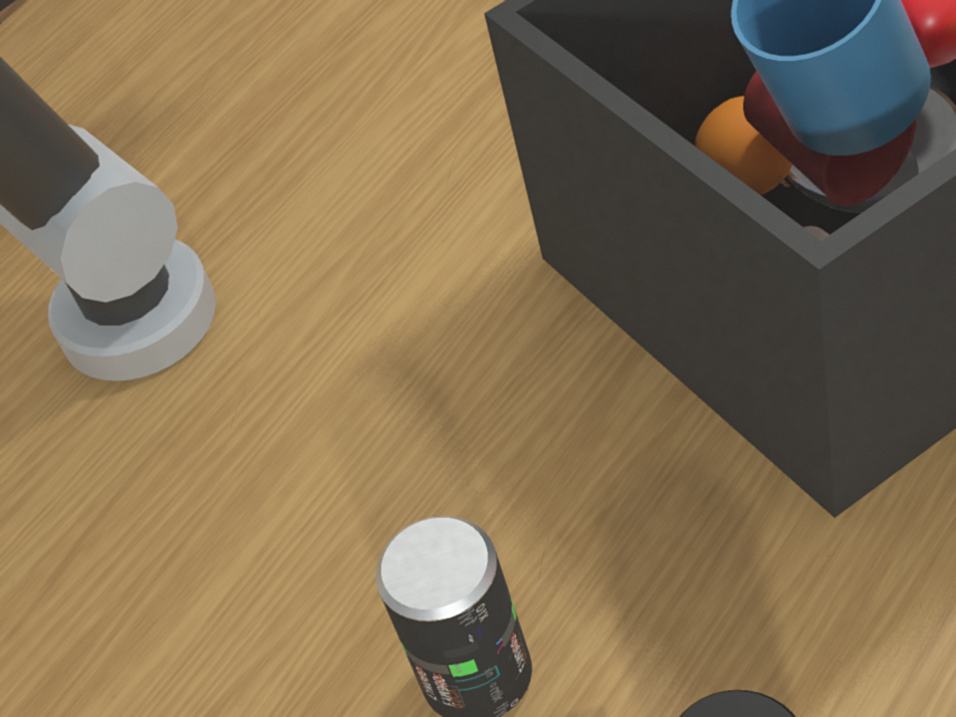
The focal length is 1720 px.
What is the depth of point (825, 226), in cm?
117.6
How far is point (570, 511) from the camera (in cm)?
106.8
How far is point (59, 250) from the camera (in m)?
1.11
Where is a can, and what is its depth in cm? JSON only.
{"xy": [455, 617], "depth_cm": 89.6}
